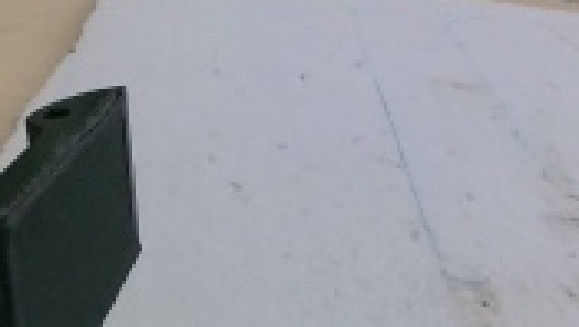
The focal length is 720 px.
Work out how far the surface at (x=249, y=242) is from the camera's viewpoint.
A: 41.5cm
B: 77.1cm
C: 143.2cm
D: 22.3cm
D
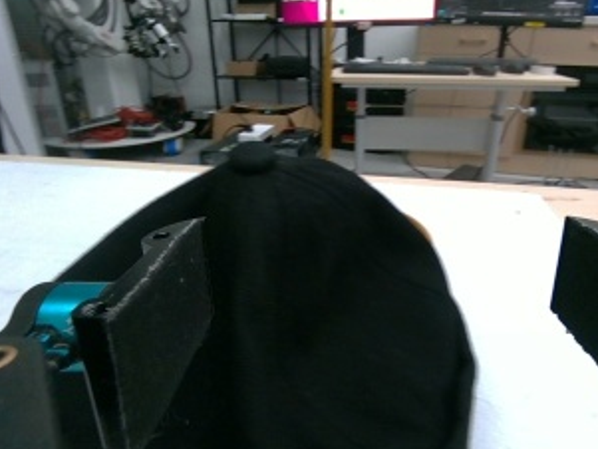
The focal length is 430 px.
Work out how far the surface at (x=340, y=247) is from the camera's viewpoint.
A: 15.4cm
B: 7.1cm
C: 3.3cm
A
